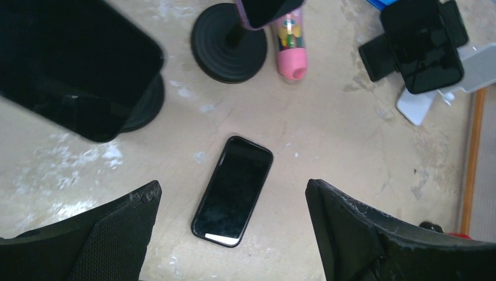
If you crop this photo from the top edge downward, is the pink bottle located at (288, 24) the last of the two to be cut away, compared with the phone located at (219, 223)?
No.

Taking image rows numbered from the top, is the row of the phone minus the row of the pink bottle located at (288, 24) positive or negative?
Positive.

